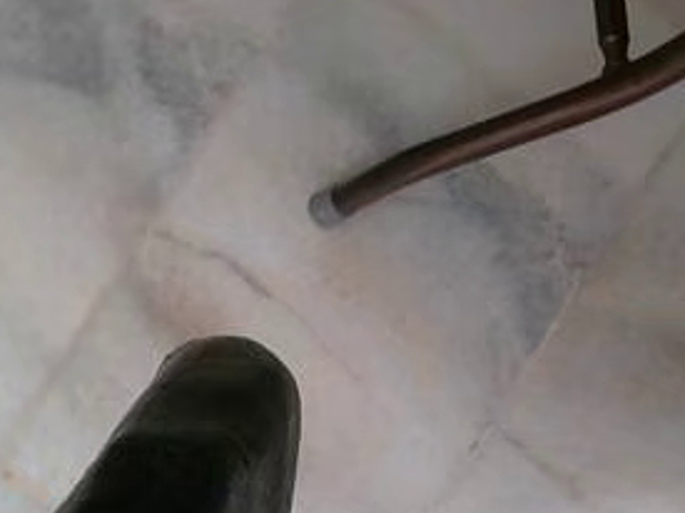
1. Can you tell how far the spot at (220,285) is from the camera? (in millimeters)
728 millimeters
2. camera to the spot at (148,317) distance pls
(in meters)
0.731 meters
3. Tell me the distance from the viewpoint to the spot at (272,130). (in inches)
29.6 inches
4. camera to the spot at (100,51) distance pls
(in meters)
0.789 meters
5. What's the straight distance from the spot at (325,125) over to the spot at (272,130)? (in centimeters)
3.8 centimeters
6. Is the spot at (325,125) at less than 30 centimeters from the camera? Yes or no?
no
